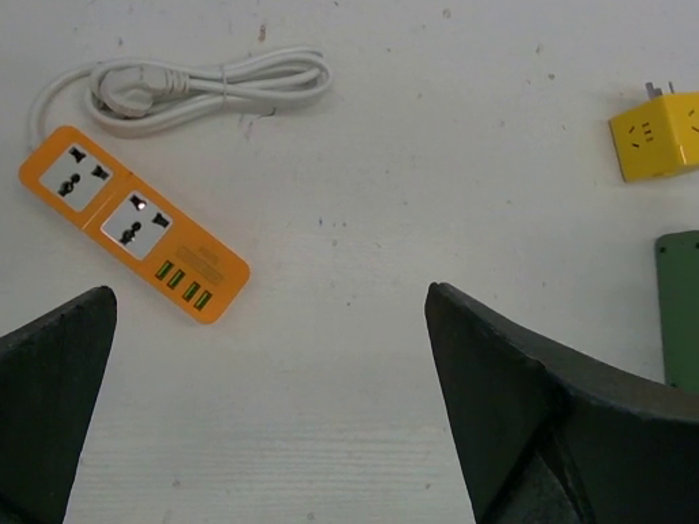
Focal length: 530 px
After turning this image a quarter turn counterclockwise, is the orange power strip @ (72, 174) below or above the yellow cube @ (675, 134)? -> below
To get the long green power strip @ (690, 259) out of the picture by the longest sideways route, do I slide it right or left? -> left
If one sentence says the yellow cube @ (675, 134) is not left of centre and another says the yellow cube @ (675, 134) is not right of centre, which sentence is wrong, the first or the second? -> the second
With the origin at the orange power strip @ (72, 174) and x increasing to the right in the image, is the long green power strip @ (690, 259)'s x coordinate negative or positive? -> positive
